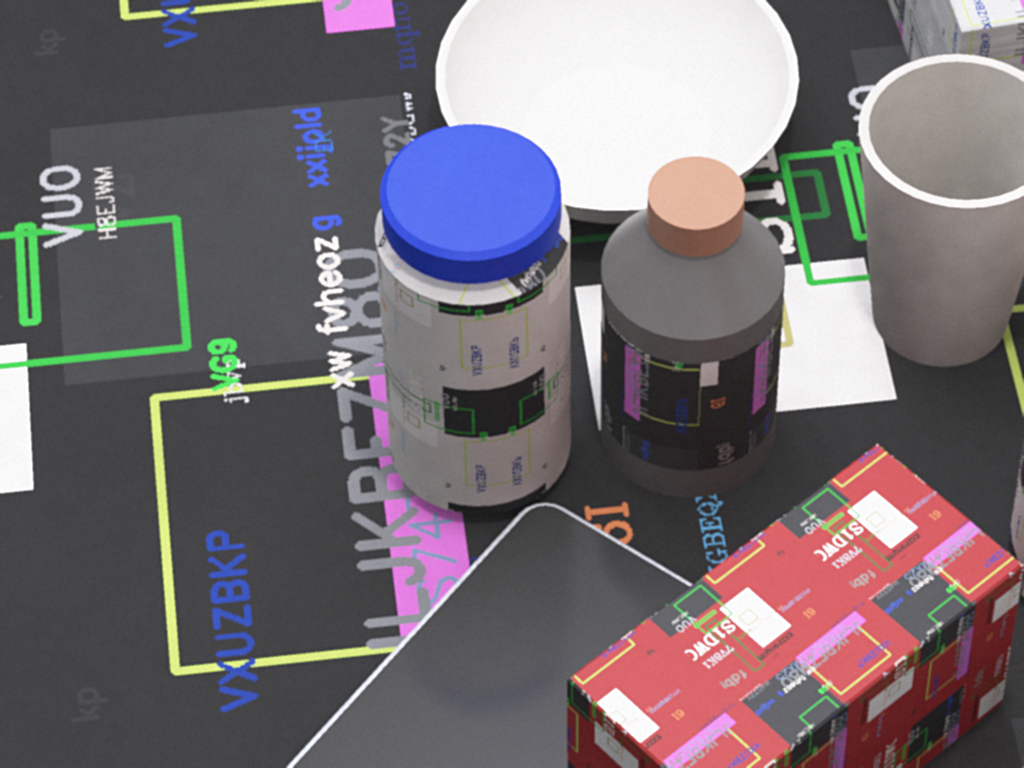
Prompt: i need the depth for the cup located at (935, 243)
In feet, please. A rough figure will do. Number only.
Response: 4

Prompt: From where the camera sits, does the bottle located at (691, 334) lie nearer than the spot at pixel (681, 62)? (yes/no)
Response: Yes

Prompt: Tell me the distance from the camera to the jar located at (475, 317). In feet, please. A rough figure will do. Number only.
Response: 4

